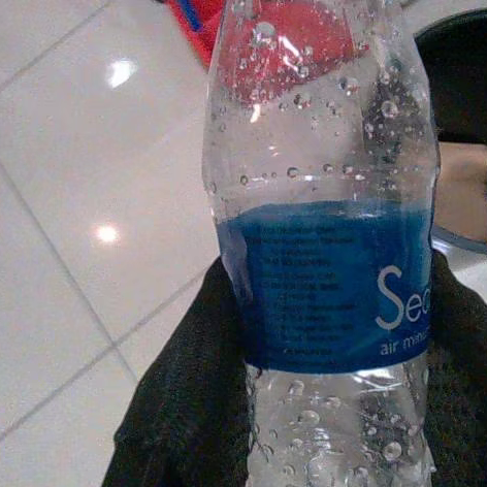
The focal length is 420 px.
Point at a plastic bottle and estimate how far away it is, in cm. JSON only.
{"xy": [325, 273], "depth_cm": 6.6}
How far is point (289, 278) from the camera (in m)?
0.07
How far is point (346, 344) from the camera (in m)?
0.07
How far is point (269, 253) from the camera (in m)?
0.07
